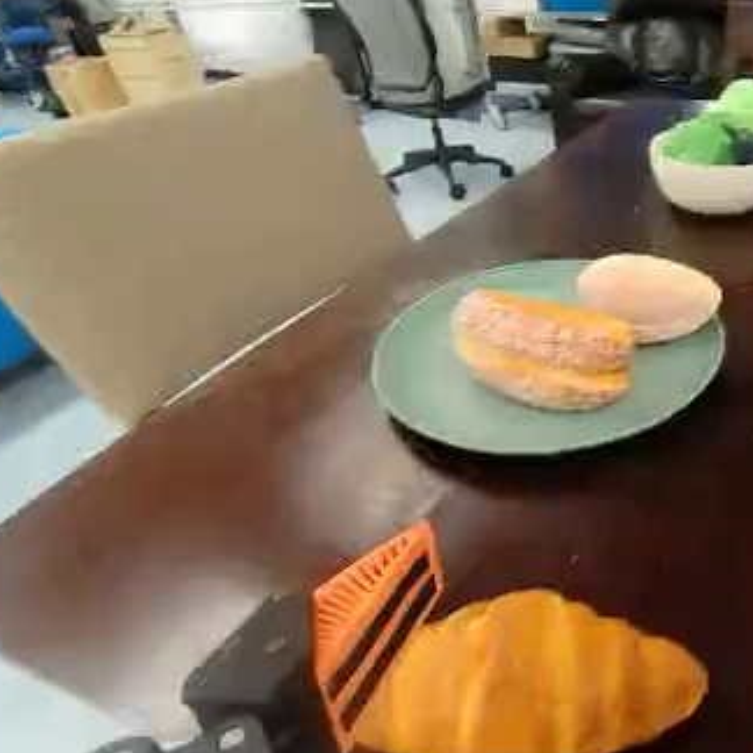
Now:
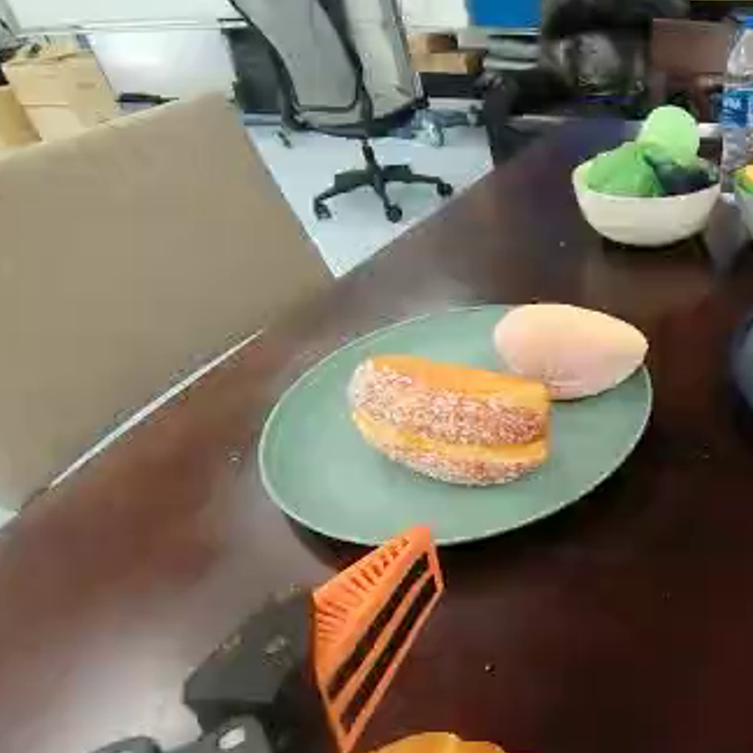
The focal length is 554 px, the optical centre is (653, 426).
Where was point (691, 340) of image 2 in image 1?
out of view
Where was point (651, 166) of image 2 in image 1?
[728, 133]
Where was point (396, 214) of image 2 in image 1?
[460, 193]
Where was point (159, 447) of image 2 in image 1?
[280, 363]
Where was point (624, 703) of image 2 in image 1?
[697, 593]
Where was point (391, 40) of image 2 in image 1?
[462, 24]
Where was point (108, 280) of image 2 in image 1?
[221, 225]
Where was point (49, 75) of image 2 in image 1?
[141, 48]
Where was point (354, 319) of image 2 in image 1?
[443, 267]
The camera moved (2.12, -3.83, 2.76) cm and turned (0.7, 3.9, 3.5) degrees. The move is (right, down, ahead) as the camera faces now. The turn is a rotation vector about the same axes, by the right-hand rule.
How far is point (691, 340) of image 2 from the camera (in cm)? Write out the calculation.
Match in image 1: out of view, so can't triangulate
Estimated depth ≈ 47.5 cm
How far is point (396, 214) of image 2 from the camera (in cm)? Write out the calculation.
Match in image 1: (460, 193)
Lens distortion: small
With the camera's turn undone = (460, 193) rotated by (-0.7, -3.9, -3.5) degrees = (404, 208)
Parallax in x = 404 - 396 = 8 px, too small to triangulate
Estimated depth ≈ 263.7 cm
